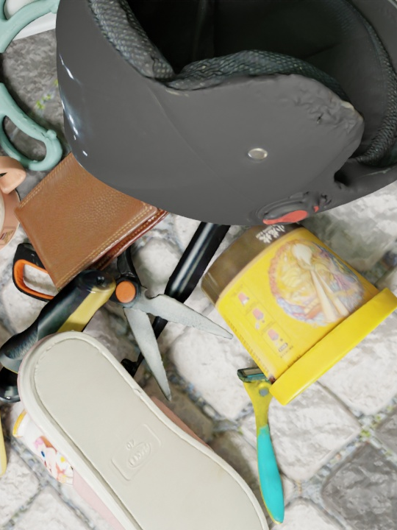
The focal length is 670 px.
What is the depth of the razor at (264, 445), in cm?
57.6
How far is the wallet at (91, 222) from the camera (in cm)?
59.2
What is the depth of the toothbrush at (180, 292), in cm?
59.7
